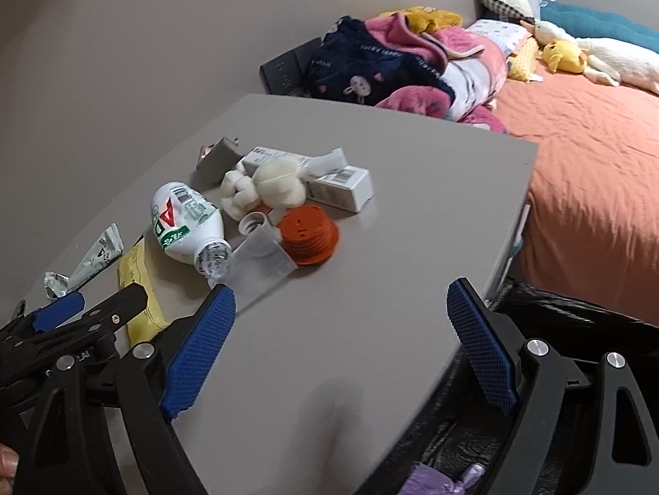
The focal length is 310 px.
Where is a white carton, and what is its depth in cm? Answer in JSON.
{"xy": [346, 189], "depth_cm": 24.4}
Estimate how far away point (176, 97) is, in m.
0.438
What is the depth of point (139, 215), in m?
0.342
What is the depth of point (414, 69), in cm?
48.6
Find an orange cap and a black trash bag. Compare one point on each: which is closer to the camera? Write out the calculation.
Orange cap: pixel (310, 234), depth ≈ 21.0 cm
Black trash bag: pixel (458, 431), depth ≈ 26.6 cm
Comparison: 21.0 < 26.6
Closer to the camera: orange cap
